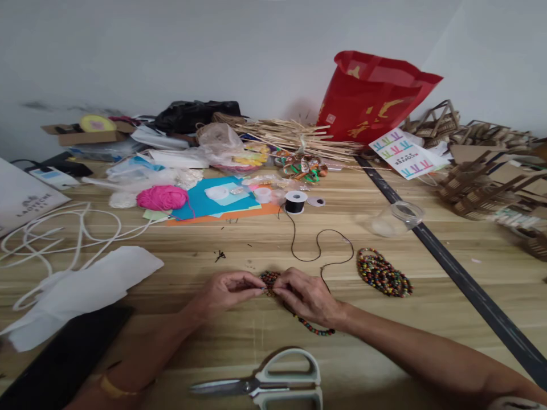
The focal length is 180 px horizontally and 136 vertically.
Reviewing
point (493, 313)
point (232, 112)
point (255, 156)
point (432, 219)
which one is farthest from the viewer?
point (232, 112)

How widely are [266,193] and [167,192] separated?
10.18 inches

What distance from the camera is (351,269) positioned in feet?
1.199

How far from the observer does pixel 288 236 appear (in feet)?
1.435

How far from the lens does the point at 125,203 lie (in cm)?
50.4

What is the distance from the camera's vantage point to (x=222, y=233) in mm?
443

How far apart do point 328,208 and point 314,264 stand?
0.231m

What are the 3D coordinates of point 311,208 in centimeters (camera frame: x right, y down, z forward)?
(11.7, 1.6, 52.4)

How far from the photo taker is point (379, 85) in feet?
1.689

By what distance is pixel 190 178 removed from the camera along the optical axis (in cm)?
59.5

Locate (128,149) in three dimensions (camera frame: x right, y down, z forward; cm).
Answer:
(-50.1, -25.2, 66.7)

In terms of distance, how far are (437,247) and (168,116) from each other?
37.41 inches

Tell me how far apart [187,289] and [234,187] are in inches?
14.80

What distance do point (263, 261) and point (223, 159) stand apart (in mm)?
460

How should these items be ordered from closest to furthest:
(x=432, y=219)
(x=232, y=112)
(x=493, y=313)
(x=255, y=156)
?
(x=493, y=313) → (x=432, y=219) → (x=255, y=156) → (x=232, y=112)

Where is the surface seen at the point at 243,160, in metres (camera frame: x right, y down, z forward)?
(-0.106, -0.212, 0.653)

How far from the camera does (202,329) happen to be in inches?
11.09

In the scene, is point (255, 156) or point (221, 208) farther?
point (255, 156)

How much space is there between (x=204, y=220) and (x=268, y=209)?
0.571ft

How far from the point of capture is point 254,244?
41.8 centimetres

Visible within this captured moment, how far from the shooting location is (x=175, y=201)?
1.604 feet

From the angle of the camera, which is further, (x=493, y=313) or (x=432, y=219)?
(x=432, y=219)

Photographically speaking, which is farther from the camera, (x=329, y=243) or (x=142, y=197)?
(x=142, y=197)
